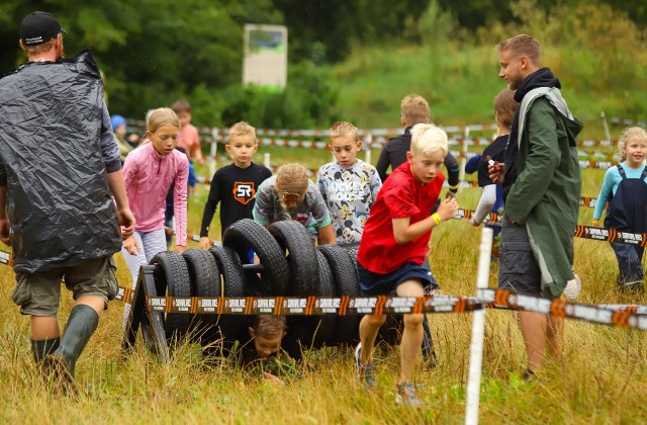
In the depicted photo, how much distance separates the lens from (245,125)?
17239 mm

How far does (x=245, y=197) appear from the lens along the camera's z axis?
17.3m

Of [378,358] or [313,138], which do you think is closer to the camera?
[378,358]

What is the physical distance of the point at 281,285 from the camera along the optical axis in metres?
12.5

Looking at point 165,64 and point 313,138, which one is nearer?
point 313,138

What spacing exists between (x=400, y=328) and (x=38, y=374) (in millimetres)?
2929

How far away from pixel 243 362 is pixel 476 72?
62144mm

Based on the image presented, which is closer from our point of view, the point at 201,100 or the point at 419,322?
the point at 419,322

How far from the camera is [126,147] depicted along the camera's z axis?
1069 inches

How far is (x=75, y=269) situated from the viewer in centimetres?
1161

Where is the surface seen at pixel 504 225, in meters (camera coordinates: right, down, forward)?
(1.09, 0.08, 11.80)

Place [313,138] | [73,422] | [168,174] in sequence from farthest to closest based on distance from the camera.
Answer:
[313,138]
[168,174]
[73,422]

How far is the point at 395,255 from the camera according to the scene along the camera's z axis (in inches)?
447

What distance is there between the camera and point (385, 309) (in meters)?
10.2

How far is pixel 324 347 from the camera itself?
13.5 metres

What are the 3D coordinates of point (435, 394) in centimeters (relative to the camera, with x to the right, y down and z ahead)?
(60, 97, 1057)

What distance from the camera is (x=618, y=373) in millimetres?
10480

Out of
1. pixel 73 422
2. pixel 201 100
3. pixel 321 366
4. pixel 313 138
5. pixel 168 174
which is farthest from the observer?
pixel 201 100

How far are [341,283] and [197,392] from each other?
210 cm

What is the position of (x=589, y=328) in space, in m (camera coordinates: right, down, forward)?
(1.80, 0.78, 13.29)

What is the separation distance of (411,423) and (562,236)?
85.8 inches

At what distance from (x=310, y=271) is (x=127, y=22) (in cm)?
5016

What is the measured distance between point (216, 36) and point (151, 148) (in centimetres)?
5630
